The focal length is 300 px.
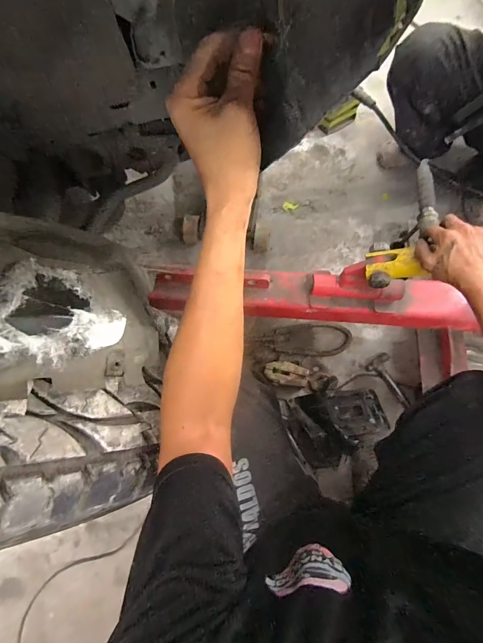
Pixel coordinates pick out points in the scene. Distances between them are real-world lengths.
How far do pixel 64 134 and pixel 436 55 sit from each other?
2.822 feet

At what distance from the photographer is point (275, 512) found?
1.684 ft

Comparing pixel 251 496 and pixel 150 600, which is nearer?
pixel 150 600

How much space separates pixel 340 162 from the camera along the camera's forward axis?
3.442 ft

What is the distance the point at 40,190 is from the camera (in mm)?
502

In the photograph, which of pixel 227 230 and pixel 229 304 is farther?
pixel 229 304

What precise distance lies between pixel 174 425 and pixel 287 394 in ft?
1.878

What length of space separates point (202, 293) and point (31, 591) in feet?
3.022

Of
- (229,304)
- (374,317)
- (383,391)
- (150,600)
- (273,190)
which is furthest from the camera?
(273,190)

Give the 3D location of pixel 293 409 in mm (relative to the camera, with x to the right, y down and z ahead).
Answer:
(141, 240, 807)

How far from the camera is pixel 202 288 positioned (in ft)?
0.951

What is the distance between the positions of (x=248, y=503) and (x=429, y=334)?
581 millimetres

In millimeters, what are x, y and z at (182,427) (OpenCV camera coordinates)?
(-60, 109, 304)

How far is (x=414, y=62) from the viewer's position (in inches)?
29.56

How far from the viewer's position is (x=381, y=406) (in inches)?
32.34

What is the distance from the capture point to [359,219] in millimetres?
986

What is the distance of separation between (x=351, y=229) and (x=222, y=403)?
2.793ft

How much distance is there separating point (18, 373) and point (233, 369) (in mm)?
192

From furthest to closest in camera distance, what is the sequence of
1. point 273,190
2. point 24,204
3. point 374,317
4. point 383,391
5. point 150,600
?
1. point 273,190
2. point 383,391
3. point 374,317
4. point 24,204
5. point 150,600

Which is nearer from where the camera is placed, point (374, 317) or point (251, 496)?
point (251, 496)

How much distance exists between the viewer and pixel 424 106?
80.7 centimetres

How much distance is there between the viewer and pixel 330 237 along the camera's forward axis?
97.0 centimetres

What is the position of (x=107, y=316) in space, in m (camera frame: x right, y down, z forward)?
(-0.129, -0.005, 0.285)
